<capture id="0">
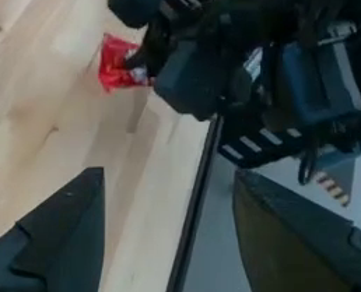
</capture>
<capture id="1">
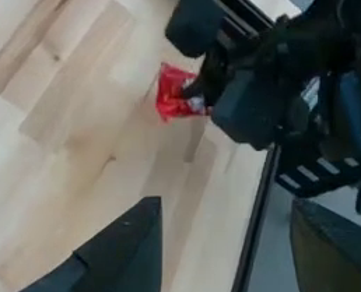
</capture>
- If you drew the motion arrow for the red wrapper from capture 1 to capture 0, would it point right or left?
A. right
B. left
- B
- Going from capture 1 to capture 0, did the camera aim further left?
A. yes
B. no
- B
